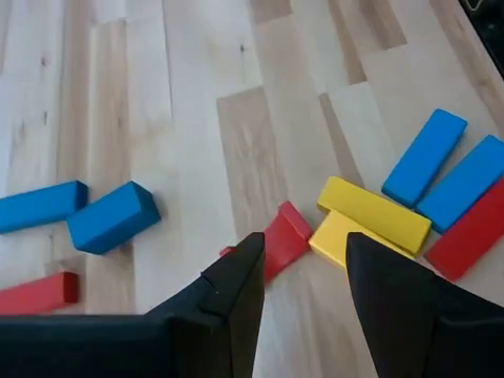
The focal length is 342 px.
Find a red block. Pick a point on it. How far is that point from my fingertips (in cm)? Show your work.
Where the fingertips would meet: pixel (304, 252), depth ≈ 11.0 cm
Red block: pixel (285, 241), depth ≈ 23.9 cm
Forward = object depth - fingertip depth = 23.9 - 11.0 = 12.9 cm
Right of the fingertips ≈ -0.1 cm
Down from the fingertips ≈ 1.5 cm
Total distance = √(forward² + right² + down²) = √(12.9² + (-0.1)² + 1.5²) = 13.0 cm
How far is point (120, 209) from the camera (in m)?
0.257
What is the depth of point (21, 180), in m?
0.325
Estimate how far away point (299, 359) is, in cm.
22.4
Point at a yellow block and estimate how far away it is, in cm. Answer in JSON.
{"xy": [373, 213], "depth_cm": 23.2}
